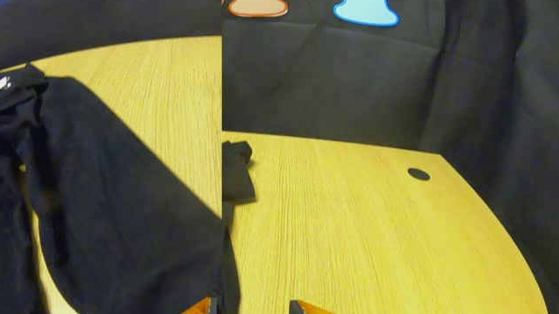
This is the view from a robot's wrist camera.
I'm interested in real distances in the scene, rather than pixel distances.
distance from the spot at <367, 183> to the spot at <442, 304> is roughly 11in
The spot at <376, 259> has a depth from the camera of 13in.
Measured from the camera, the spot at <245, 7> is 26in away.
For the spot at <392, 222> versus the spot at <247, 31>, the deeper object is the spot at <247, 31>.
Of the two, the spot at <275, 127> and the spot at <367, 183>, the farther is the spot at <275, 127>.
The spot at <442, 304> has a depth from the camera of 10in.
